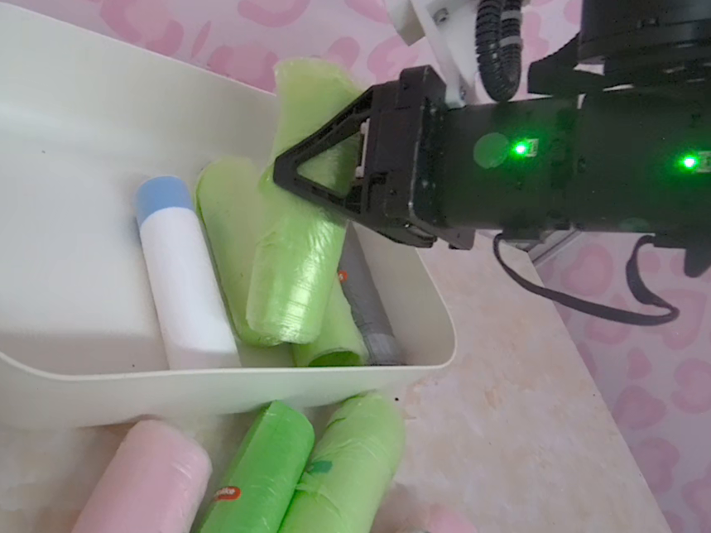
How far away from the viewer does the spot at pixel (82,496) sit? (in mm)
269 mm.
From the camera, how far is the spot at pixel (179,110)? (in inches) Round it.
Roughly 18 in.
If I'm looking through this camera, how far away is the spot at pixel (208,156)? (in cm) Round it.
50 cm, roughly.
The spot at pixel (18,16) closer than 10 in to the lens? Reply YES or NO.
NO
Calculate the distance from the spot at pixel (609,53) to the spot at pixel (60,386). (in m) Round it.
My estimate is 0.25 m.
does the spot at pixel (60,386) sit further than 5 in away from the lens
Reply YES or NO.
YES
